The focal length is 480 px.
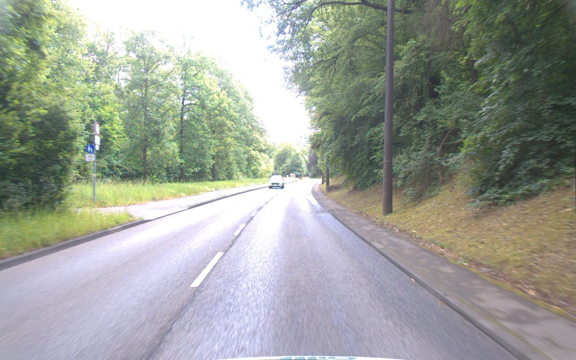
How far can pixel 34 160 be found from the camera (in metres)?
13.2

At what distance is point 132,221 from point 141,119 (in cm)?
2447

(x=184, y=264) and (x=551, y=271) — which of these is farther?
(x=184, y=264)

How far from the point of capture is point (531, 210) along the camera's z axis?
31.0 feet

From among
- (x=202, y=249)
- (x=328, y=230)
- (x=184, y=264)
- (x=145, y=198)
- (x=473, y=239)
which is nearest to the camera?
(x=184, y=264)

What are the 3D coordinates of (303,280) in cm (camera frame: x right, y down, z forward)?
(16, 150, 737)

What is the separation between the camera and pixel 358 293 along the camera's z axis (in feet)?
21.4

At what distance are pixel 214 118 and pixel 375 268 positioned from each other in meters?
65.8

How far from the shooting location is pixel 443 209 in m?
13.3

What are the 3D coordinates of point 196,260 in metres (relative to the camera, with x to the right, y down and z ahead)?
(-1.79, 1.47, 8.98)

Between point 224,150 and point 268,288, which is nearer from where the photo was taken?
point 268,288

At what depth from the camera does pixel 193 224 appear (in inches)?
609

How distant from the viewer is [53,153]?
1396cm

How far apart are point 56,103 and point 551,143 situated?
11.9m

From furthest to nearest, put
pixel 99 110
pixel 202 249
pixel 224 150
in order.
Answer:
pixel 224 150 → pixel 99 110 → pixel 202 249

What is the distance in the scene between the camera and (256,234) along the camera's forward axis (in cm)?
1317

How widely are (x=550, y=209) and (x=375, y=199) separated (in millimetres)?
13380

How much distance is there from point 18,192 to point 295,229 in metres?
7.46

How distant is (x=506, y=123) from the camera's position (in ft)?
36.5

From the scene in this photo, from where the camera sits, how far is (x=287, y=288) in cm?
666

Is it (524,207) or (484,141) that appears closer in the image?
(524,207)

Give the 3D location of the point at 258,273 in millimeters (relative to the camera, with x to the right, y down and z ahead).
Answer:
(-547, 1489, 7828)

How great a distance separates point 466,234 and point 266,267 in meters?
4.56
